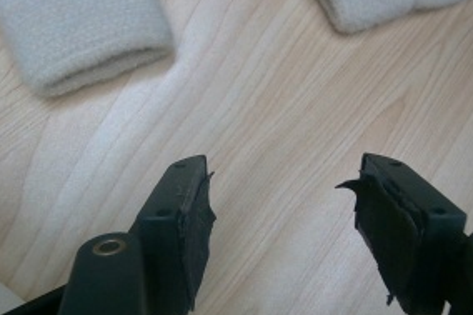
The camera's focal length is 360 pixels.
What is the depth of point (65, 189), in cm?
17.0
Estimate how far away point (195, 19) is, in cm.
19.9
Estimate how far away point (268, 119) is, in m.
0.193
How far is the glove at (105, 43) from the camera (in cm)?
16.3
